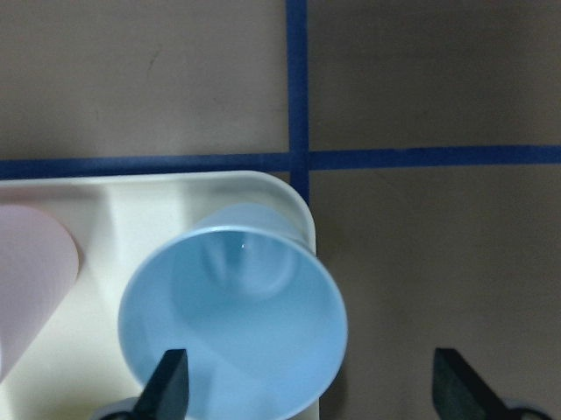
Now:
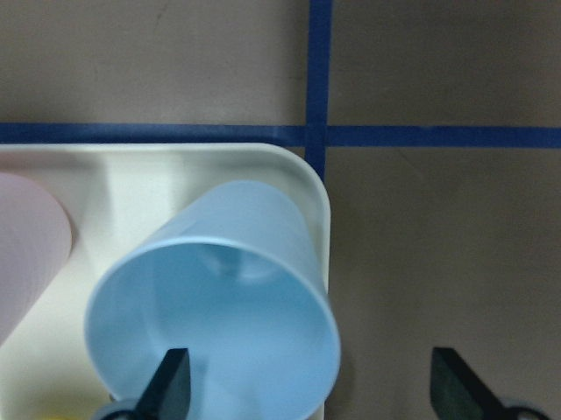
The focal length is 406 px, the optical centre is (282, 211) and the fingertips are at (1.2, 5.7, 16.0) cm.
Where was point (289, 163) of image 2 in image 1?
[275, 187]
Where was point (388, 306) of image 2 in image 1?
[379, 314]
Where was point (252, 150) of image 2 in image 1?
[240, 177]
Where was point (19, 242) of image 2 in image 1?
[31, 268]
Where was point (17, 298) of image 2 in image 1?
[30, 318]
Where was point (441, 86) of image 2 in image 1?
[413, 112]
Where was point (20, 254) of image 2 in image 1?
[32, 279]
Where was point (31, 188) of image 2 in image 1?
[41, 218]
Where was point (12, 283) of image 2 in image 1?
[25, 305]
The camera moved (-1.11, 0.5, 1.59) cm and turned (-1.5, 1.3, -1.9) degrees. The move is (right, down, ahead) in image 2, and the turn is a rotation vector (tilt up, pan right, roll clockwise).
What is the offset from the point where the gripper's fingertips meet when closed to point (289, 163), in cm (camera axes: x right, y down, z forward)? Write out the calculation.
Match in image 1: (275, 187)
Lens distortion: small
Corrected for the turn = (275, 187) rotated by (1.5, -1.3, 1.9) degrees = (267, 176)
Parallax in x = 267 - 289 = -22 px
Pixels from centre = 267 - 282 = -15 px
Depth = (focal length · move right - pixels from centre · move ahead) / parallax = (406 · (-1.11) - (-15) · 1.59) / (-22) = (-450.66 - (-23.85)) / (-22) = -426.81 / (-22) = 19.4 cm
Right of the camera = (x - centre x) · depth / focal length = (289 - 282) · 19.4 / 406 = 0.3 cm
Down from the camera = (y - centre y) · depth / focal length = (163 - 211) · 19.4 / 406 = -2.3 cm
From the fingertips = (right, down, depth) - fingertips = (0.3, -2.3, 19.4) - (1.2, 5.7, 16.0) = (-0.9, -8.0, 3.4) cm
Between the fingers? no
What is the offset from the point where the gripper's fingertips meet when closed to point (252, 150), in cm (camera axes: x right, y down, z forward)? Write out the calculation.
Match in image 1: (240, 177)
Lens distortion: small
Corrected for the turn = (240, 177) rotated by (1.5, -1.3, 1.9) degrees = (232, 165)
Parallax in x = 232 - 252 = -20 px
Pixels from centre = 232 - 282 = -50 px
Depth = (focal length · move right - pixels from centre · move ahead) / parallax = (406 · (-1.11) - (-50) · 1.59) / (-20) = (-450.66 - (-79.5)) / (-20) = -371.16 / (-20) = 18.6 cm
Right of the camera = (x - centre x) · depth / focal length = (252 - 282) · 18.6 / 406 = -1.4 cm
Down from the camera = (y - centre y) · depth / focal length = (150 - 211) · 18.6 / 406 = -2.8 cm
From the fingertips = (right, down, depth) - fingertips = (-1.4, -2.8, 18.6) - (1.2, 5.7, 16.0) = (-2.6, -8.5, 2.6) cm
Between the fingers? no
